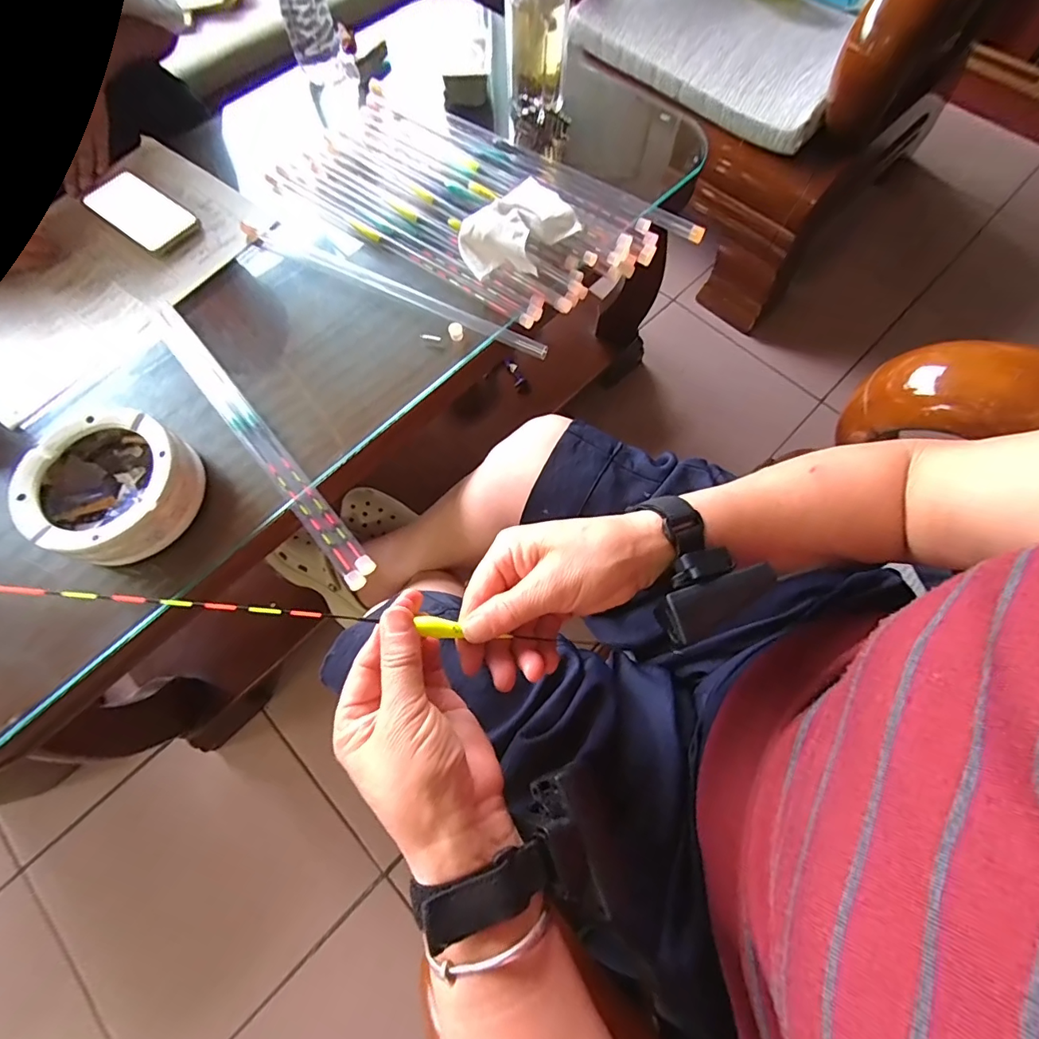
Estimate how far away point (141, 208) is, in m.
0.616
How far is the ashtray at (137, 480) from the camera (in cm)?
46.6
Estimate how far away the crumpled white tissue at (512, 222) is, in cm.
56.5
